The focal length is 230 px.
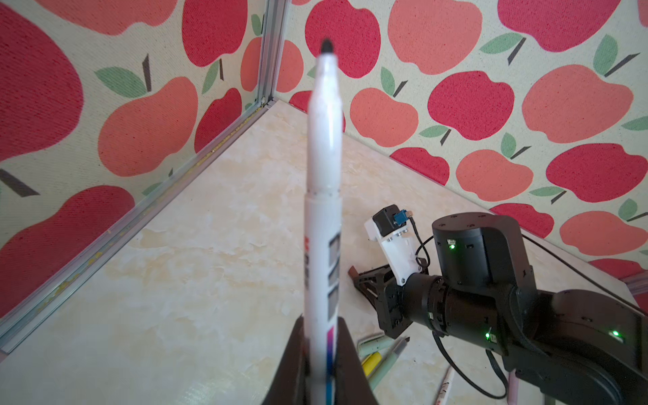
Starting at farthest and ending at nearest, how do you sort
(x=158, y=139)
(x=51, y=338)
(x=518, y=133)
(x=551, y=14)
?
(x=518, y=133)
(x=551, y=14)
(x=158, y=139)
(x=51, y=338)

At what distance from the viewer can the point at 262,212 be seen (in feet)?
1.353

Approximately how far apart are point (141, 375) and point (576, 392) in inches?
15.24

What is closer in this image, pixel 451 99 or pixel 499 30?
pixel 499 30

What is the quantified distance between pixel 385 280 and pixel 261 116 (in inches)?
18.79

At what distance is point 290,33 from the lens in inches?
22.40

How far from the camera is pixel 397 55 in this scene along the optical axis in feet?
1.741

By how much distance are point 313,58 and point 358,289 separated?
1.740 ft

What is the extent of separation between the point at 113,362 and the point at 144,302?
59 millimetres

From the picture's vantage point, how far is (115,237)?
348 mm

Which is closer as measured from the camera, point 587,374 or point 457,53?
point 587,374

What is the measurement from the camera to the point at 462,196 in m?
0.691

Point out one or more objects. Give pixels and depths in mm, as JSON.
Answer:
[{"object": "white pen", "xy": [324, 176], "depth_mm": 57}]

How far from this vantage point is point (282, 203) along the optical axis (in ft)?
1.440

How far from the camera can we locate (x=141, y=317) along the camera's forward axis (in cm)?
27.4

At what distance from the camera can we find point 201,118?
46.1 centimetres

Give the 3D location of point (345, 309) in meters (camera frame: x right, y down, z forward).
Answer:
(0.042, 0.165, 0.358)

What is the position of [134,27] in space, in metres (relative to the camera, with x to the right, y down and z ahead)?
(-0.217, -0.187, 0.265)
